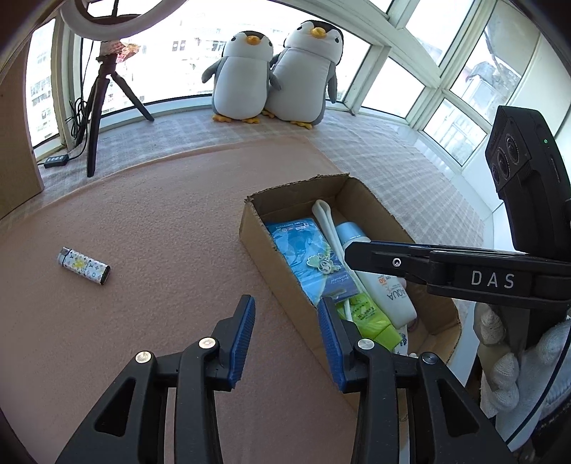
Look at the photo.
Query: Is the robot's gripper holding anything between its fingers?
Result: No, there is nothing between its fingers.
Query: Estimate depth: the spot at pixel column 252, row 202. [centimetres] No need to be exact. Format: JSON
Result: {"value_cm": 21}
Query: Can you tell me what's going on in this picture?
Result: A black robot gripper is held over a brown surface by a bright window, with an open box of assorted items, a small patterned object and two plush penguins nearby.
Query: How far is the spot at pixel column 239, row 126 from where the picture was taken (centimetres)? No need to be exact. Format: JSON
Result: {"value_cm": 41}
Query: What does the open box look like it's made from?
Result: Brown cardboard
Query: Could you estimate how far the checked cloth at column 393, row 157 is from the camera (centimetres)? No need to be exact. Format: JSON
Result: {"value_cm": 58}
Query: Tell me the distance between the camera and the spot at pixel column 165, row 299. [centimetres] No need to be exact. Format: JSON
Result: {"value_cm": 19}
